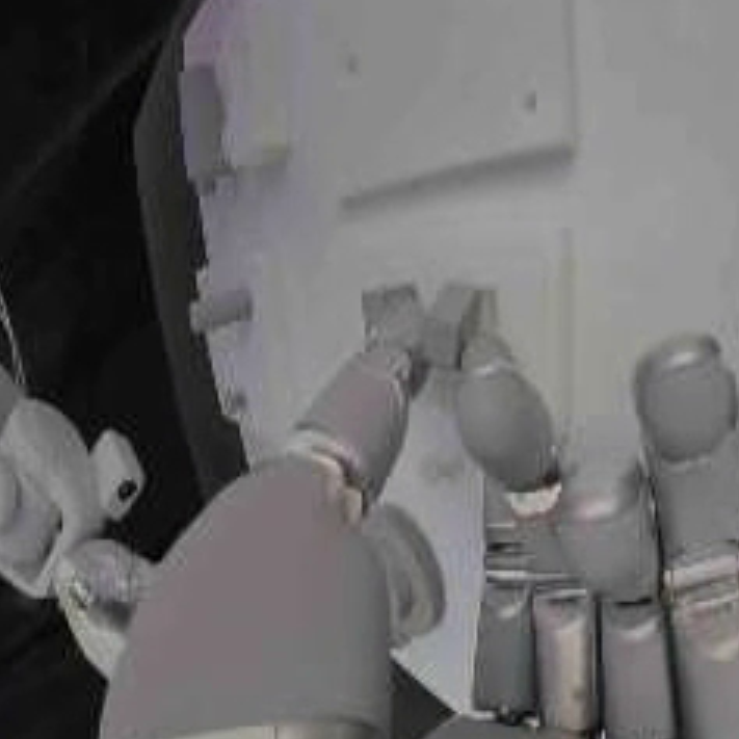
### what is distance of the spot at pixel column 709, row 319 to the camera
approximately 82 millimetres

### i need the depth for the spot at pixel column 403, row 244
approximately 155 millimetres

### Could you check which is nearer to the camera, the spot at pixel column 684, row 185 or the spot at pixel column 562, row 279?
the spot at pixel column 684, row 185

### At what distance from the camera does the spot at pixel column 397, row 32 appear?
approximately 141 millimetres

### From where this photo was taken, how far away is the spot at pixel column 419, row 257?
approximately 150 millimetres

